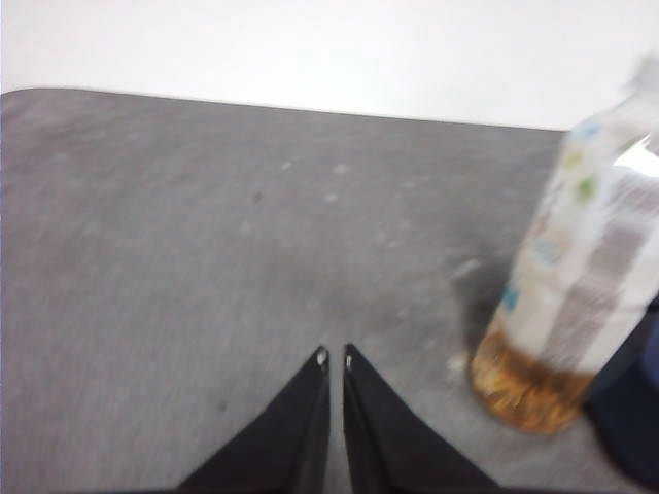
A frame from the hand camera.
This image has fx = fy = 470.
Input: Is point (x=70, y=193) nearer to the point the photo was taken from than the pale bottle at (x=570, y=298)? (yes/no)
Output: No
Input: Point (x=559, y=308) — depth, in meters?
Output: Around 0.217 m.
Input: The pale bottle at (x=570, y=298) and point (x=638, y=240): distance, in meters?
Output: Just about 0.037 m.
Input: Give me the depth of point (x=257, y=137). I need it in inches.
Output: Somewhere near 23.4 in.
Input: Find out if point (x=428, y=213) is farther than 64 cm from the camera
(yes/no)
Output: No
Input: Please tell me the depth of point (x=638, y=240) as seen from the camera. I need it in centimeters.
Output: Maybe 19.6 cm.
